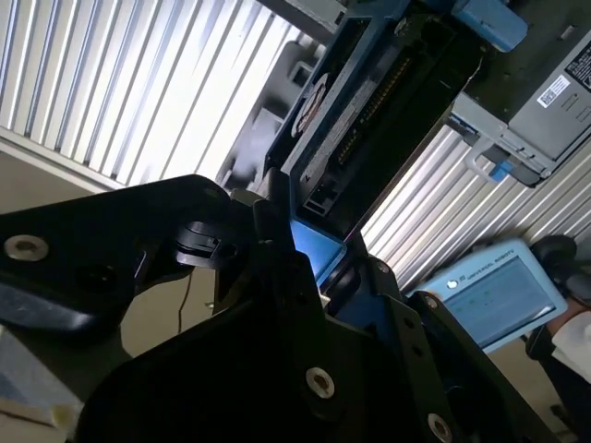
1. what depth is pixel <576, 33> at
around 306 mm
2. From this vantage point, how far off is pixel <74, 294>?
around 63 mm
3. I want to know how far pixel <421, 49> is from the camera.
around 116 mm
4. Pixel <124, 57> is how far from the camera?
around 446 mm
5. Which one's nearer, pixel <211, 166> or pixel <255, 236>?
pixel <255, 236>
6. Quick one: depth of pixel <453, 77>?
around 116 mm
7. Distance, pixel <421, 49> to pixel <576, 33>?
around 293 mm
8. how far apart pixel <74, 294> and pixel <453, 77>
around 119 mm
